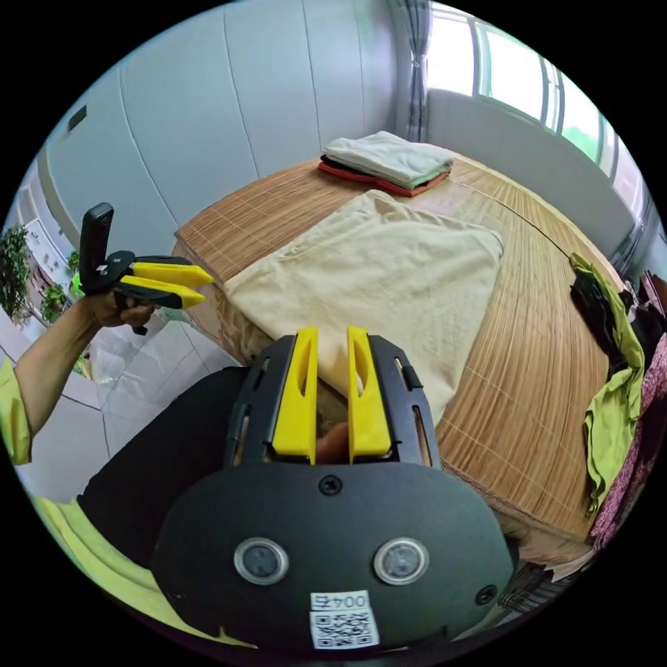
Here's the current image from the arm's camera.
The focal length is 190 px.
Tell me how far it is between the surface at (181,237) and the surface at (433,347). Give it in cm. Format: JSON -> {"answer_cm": 70.5}
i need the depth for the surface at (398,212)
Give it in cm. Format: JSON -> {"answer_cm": 37.9}
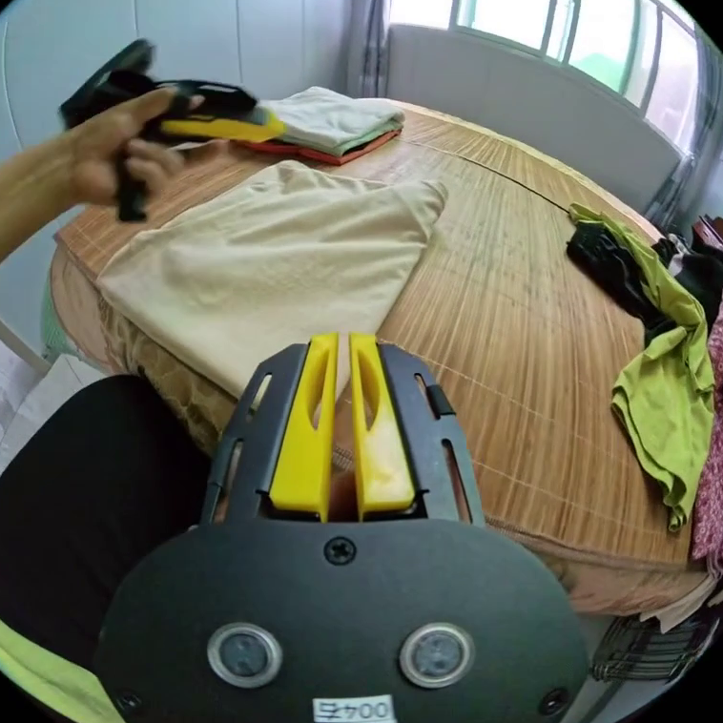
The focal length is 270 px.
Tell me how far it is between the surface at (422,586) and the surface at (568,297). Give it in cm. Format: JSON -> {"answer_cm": 55.2}
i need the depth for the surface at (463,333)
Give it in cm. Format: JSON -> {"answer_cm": 32.8}
